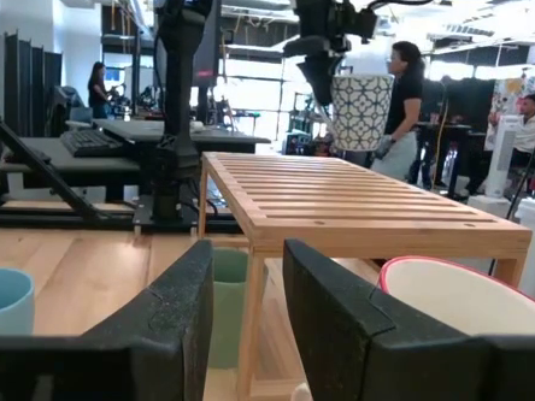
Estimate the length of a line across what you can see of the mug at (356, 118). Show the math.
True size ≈ 11.0 cm
Opposite edges: (356, 75), (356, 151)
Apparent size = 151 - 75 = 76 px
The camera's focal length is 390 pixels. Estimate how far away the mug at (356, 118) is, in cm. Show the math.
Distance = focal length * true size / apparent size = 390 * 11.0 / 76 = 56.4 cm
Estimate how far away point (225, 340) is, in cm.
38.7
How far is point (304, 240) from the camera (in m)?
0.319
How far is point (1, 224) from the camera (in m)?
0.730
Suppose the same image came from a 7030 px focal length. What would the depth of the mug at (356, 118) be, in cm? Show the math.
Distance = focal length * true size / apparent size = 7030 * 11.0 / 76 = 1017.5 cm
